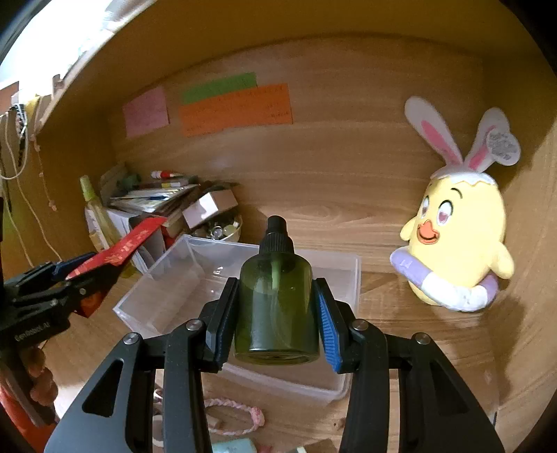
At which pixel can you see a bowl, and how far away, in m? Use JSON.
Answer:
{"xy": [223, 230], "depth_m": 0.353}

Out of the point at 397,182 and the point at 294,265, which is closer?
the point at 294,265

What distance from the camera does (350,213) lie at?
13.59 inches

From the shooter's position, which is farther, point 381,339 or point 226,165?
point 226,165

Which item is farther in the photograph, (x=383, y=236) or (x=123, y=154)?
(x=123, y=154)

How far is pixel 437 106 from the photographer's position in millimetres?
200

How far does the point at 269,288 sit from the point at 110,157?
0.577 metres

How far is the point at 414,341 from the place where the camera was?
6.3 cm

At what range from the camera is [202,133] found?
0.343m

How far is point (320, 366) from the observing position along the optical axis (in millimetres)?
199

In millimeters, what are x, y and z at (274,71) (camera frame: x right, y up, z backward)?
(0, 235, -254)

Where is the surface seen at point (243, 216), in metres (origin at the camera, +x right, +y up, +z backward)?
(-0.059, 0.030, -0.412)

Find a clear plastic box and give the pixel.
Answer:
(167, 292)

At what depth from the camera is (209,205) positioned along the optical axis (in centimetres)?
33.2

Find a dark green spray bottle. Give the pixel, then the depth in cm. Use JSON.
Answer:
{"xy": [277, 300], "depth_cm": 9.2}

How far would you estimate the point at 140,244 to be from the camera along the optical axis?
16.7cm

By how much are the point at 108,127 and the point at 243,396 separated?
0.635m

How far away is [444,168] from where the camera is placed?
210mm

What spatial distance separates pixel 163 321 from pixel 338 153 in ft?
1.171

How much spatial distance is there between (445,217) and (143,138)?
0.554m
